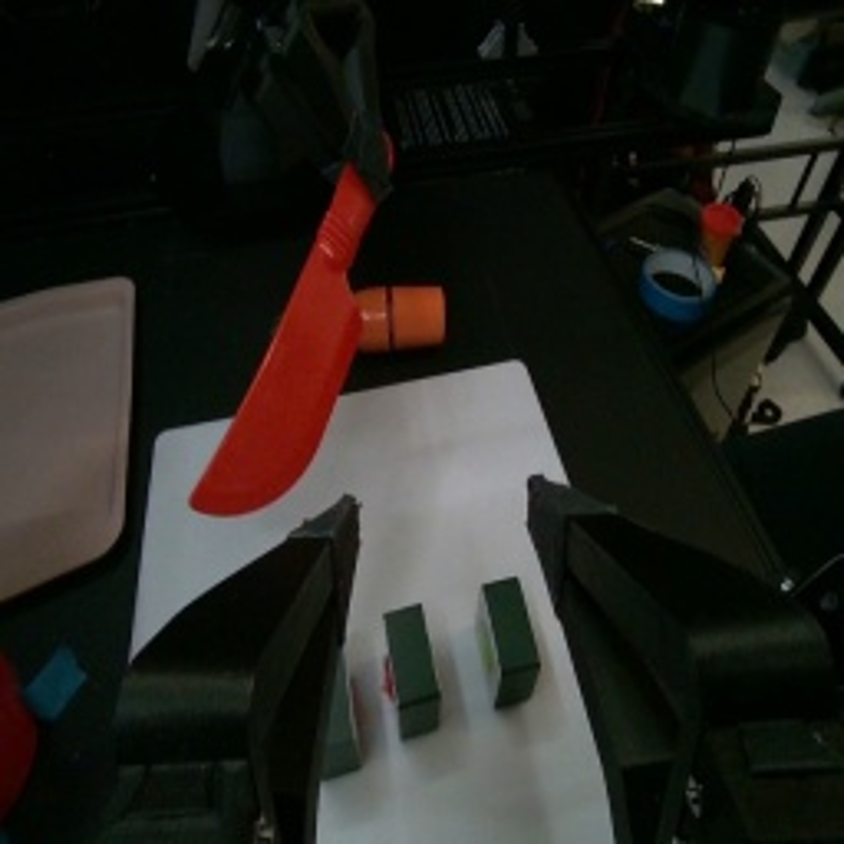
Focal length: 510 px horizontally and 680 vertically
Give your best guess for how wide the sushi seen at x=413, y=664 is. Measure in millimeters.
Roughly 20 millimeters.
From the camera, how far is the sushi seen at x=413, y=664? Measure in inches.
Roughly 9.0 inches.
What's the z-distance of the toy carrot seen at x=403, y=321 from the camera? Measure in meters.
Roughly 0.348 meters.
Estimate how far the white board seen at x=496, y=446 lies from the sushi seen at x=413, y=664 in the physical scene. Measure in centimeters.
Roughly 13.2 centimeters.
